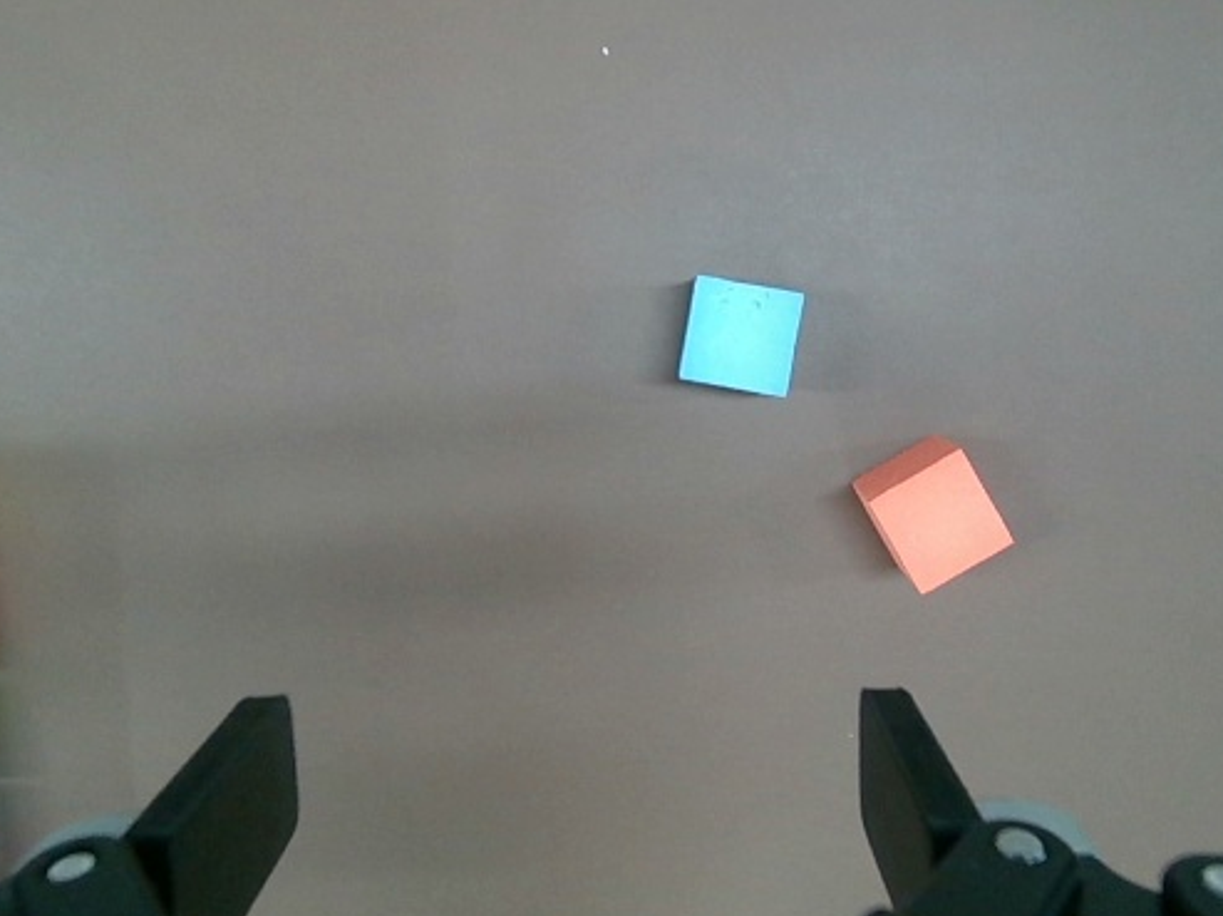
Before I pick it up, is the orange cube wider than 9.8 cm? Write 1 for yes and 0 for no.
0
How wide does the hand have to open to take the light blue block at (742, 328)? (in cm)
6.1
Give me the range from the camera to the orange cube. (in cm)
53.8
